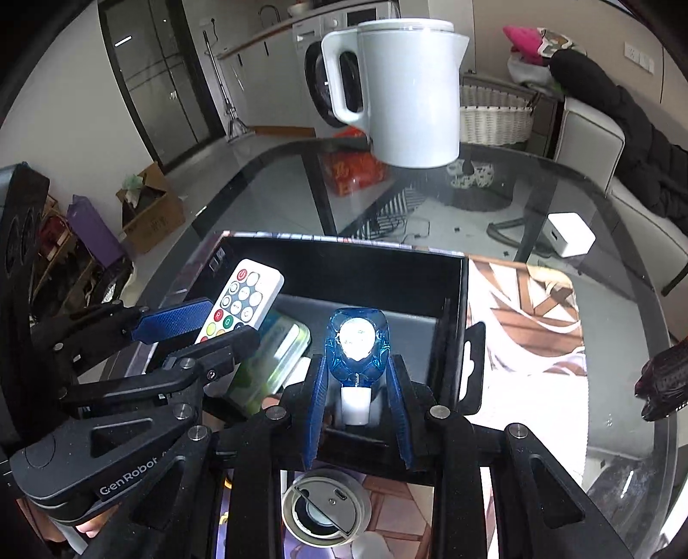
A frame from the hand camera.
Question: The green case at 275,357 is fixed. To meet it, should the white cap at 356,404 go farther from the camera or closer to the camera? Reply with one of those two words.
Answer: Farther.

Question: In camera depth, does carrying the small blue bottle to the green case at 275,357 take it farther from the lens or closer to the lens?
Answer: Farther.

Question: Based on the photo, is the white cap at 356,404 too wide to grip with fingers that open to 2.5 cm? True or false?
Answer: False.

